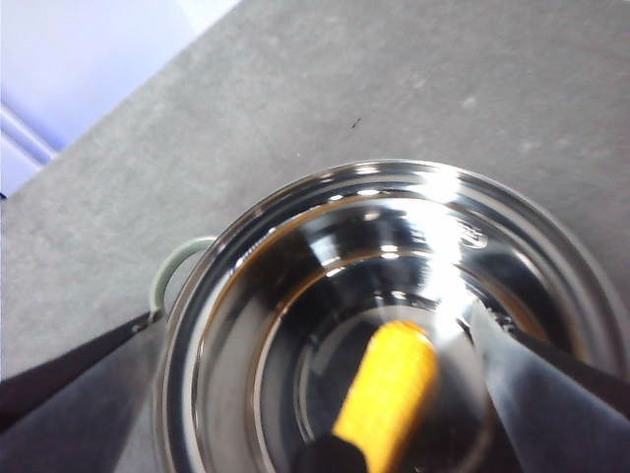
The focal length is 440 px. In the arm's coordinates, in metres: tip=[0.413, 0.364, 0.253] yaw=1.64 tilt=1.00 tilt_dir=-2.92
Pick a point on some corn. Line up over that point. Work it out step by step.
Corn: at (389, 394)
Spot straight below the gripper: (379, 424)
Gap right in the picture: about 0.007 m
Gap up in the picture: about 0.015 m
Picture right, in the arm's axes = (cos(yaw), sin(yaw)) = (cos(1.64), sin(1.64)) = (-0.069, 0.998)
Picture up, in the arm's axes = (-sin(yaw), cos(yaw)) = (-0.998, -0.069)
Move = gap right * picture right + gap up * picture up = 0.007 * (-0.069, 0.998) + 0.015 * (-0.998, -0.069) = (-0.015, 0.006) m
Target = tip + move = (0.413, 0.364) + (-0.015, 0.006) = (0.398, 0.370) m
Length of the move = sqrt((-0.015)^2 + 0.006^2) = 0.016 m
Already lined up (within 0.02 m)? 0.016 < 0.02, so yes
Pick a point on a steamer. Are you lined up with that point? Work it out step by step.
Steamer: at (256, 295)
Spot straight below the gripper: (379, 424)
Gap right in the picture: about -0.075 m
Gap up in the picture: about 0.083 m
Picture right, in the arm's axes = (cos(yaw), sin(yaw)) = (cos(1.64), sin(1.64)) = (-0.069, 0.998)
Picture up, in the arm's axes = (-sin(yaw), cos(yaw)) = (-0.998, -0.069)
Move = gap right * picture right + gap up * picture up = -0.075 * (-0.069, 0.998) + 0.083 * (-0.998, -0.069) = (-0.078, -0.081) m
Target = tip + move = (0.413, 0.364) + (-0.078, -0.081) = (0.335, 0.283) m
Length of the move = sqrt((-0.078)^2 + (-0.081)^2) = 0.112 m
Lined up (within 0.02 m)? 0.112 >= 0.02, so no
